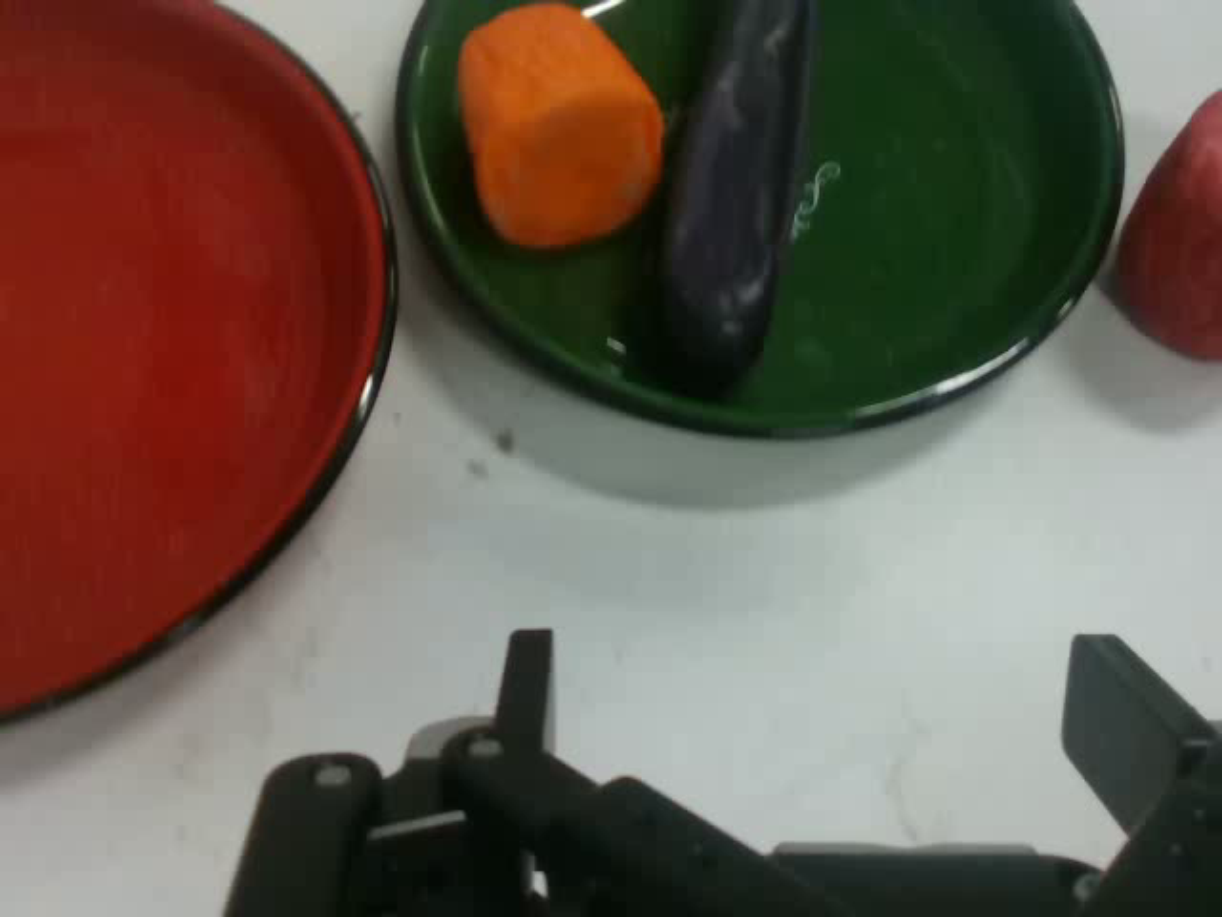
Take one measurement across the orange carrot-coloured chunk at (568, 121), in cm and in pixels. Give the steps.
True span ≈ 5.5 cm
Edges: (468, 141), (657, 104)
Span in pixels = sqrt((657 - 468)^2 + (141 - 104)^2) = 193 px
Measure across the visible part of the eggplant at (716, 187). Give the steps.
True span ≈ 3.5 cm
Edges: (674, 179), (794, 202)
Span in pixels = sqrt((794 - 674)^2 + (202 - 179)^2) = 122 px
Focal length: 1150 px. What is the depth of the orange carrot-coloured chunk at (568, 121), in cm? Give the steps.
Depth = focal length * true span / span in pixels = 1150 * 5.5 / 193 = 32.8 cm
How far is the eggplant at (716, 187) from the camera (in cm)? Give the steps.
Depth = focal length * true span / span in pixels = 1150 * 3.5 / 122 = 33.0 cm
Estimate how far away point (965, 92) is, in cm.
39.1
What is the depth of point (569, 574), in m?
0.329
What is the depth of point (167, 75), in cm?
37.0
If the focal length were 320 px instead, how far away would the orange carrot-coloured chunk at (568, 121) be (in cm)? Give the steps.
Depth = focal length * true span / span in pixels = 320 * 5.5 / 193 = 9.1 cm
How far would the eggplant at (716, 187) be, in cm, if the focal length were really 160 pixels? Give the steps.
Depth = focal length * true span / span in pixels = 160 * 3.5 / 122 = 4.6 cm
